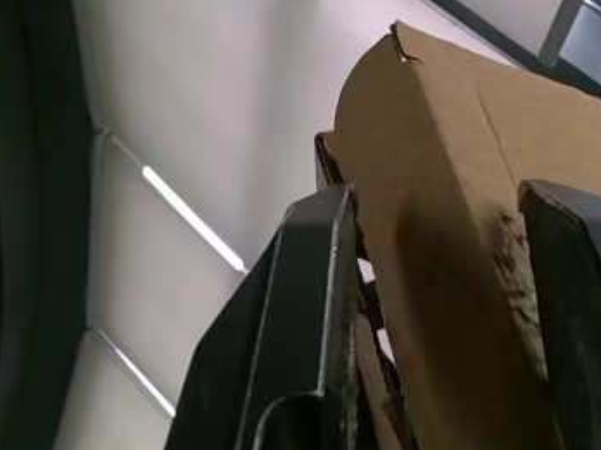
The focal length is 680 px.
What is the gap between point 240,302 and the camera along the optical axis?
7.7 cm

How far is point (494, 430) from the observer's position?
8.9cm

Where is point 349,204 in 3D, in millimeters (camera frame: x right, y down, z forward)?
(7, -3, 95)

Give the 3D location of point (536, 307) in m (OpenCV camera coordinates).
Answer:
(0.032, 0.011, 0.091)

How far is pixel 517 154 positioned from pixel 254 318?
0.215ft

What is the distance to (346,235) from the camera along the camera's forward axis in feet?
0.287

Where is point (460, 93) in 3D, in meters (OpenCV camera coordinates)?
(0.029, -0.024, 0.118)

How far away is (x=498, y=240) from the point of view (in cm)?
9.7

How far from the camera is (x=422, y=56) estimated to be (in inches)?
4.67

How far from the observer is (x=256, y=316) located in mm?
74

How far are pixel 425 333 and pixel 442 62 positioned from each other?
50 millimetres

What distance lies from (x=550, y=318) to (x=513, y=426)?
0.016 metres

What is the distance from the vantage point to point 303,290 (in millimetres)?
74

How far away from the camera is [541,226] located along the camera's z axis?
0.085m

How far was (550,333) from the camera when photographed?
8.2cm

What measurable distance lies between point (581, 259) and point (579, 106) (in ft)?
0.294

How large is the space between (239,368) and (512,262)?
0.045 meters
